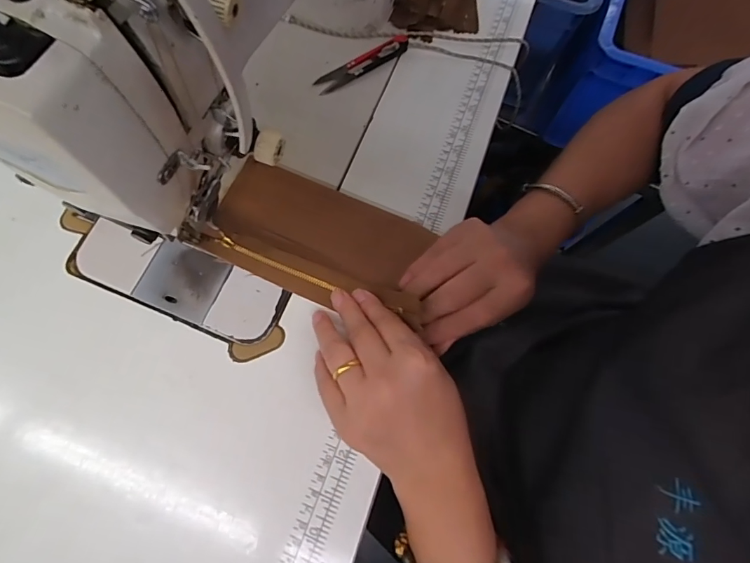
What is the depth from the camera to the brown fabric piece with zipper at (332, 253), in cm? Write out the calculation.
Edge pixels: (213, 217), (419, 302)
Real size across the view ≈ 18.5 cm
Size in pixels = √((419 − 213)² + (302 − 217)²) = 223 px
Focal length ≈ 410 px
Depth = focal length × real size ÷ size in pixels = 410 × 18.5 ÷ 223 = 34.0 cm
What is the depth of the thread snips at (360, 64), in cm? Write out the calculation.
Edge pixels: (313, 85), (407, 35)
Real size across the view ≈ 10.9 cm
Size in pixels = √((407 − 313)² + (85 − 35)²) = 106 px
Depth = focal length × real size ÷ size in pixels = 410 × 10.9 ÷ 106 = 42.2 cm
